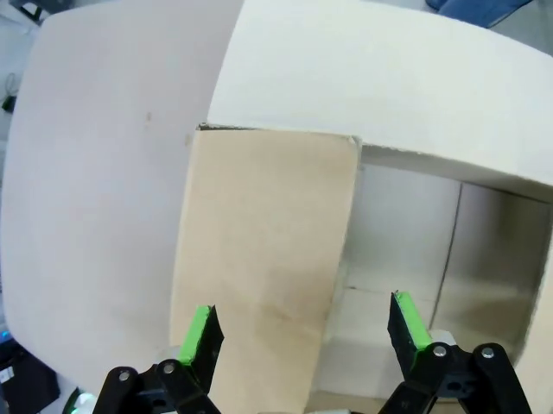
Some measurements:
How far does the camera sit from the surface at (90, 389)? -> I'd say 37.6 cm.
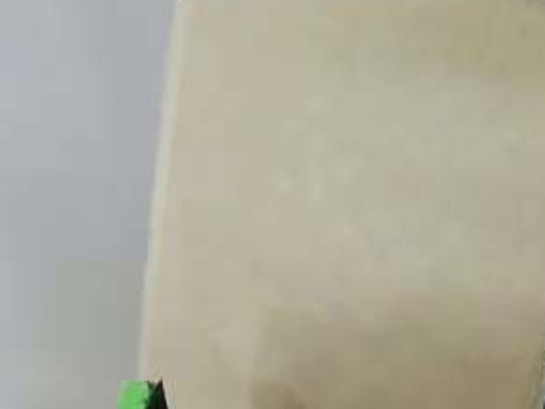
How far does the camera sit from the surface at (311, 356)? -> I'd say 16.8 cm.
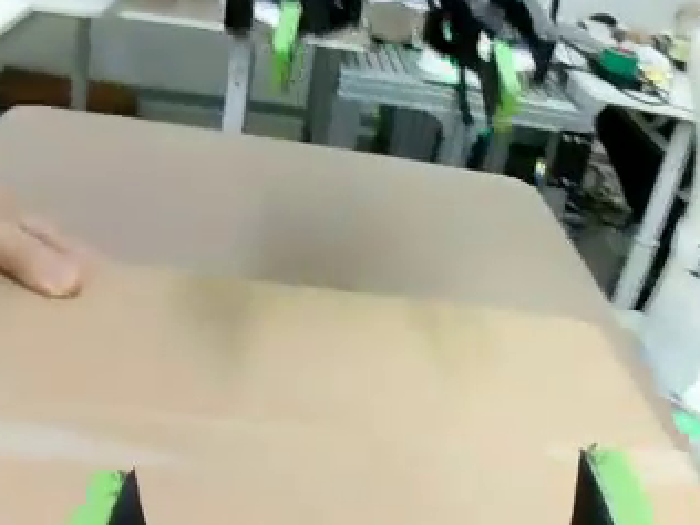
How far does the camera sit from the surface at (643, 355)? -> I'd say 81.8 cm.
